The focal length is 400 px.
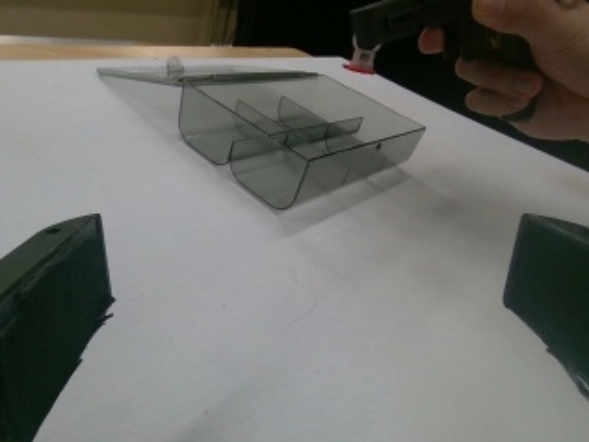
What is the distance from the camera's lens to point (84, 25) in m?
1.415

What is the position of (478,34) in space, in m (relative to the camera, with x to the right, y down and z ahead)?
(0.118, -0.120, 0.268)

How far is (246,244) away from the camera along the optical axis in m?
0.234

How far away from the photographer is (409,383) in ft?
0.628

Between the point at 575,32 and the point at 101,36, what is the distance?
163.9 cm

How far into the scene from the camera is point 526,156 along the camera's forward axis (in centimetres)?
55.6

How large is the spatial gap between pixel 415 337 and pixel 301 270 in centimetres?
6.9

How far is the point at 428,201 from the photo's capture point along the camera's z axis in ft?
1.176

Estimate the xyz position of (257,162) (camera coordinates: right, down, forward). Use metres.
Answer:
(-0.025, -0.039, 0.266)

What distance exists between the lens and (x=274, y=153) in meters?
0.254

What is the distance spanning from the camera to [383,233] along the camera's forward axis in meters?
0.292

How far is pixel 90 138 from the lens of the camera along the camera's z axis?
27.0 cm

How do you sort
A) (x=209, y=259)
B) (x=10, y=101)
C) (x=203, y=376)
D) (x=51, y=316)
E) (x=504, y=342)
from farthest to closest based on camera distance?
(x=10, y=101) → (x=504, y=342) → (x=209, y=259) → (x=203, y=376) → (x=51, y=316)

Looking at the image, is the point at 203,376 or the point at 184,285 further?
the point at 184,285

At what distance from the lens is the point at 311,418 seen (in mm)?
160

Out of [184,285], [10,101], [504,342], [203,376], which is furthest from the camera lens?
[10,101]

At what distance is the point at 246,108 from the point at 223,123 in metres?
0.075

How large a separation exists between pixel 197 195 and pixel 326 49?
1.203m

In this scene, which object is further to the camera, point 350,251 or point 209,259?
point 350,251

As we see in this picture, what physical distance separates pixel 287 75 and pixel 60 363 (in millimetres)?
353

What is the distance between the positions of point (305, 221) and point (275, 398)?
0.432ft

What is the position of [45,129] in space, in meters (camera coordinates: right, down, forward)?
(-0.170, -0.063, 0.263)
